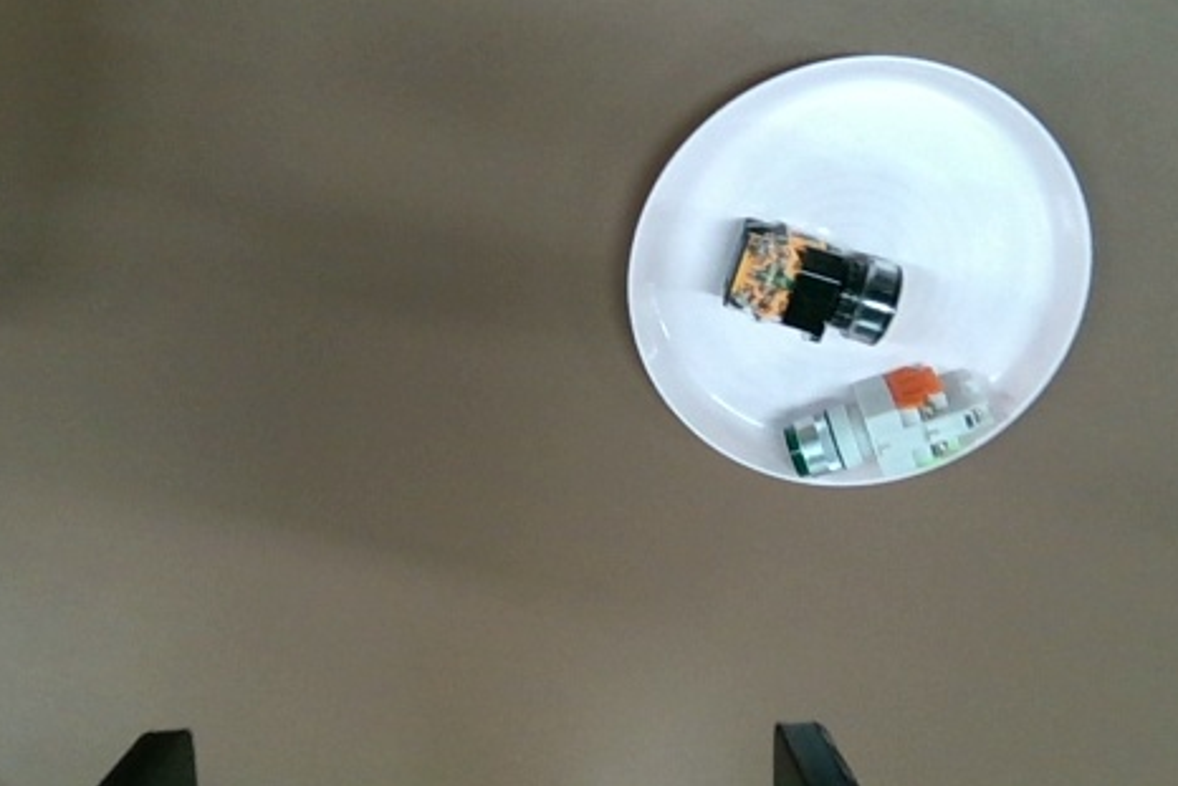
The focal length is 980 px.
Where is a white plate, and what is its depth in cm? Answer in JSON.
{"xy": [901, 157], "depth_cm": 39.0}
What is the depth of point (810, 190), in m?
0.400
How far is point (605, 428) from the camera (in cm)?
46.1
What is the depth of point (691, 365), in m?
0.437
